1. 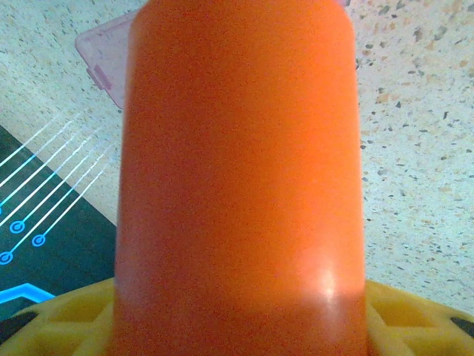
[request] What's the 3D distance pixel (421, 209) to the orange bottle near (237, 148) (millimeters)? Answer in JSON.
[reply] {"estimate_mm": 129}
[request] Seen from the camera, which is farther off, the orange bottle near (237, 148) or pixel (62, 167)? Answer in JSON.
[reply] {"estimate": "pixel (62, 167)"}
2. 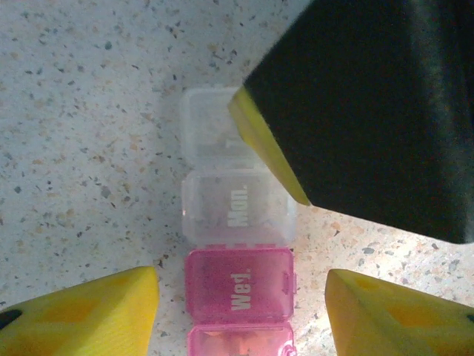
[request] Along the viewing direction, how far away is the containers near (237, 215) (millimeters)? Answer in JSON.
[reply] {"estimate_mm": 112}
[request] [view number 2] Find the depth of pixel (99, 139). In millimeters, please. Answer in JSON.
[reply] {"estimate_mm": 125}
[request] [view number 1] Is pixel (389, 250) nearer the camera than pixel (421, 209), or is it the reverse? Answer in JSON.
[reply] {"estimate": "pixel (421, 209)"}
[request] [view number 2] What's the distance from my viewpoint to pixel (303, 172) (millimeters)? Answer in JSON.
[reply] {"estimate_mm": 67}
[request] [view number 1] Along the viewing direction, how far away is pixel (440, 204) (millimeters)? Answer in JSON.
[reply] {"estimate_mm": 131}
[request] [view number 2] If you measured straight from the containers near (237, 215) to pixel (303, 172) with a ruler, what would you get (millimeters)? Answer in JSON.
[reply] {"estimate_mm": 51}
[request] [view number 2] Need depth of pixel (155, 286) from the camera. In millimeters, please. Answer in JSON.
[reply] {"estimate_mm": 89}
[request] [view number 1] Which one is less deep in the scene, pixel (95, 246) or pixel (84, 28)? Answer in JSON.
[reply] {"estimate": "pixel (84, 28)"}
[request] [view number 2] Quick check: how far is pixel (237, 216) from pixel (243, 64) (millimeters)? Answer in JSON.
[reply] {"estimate_mm": 64}
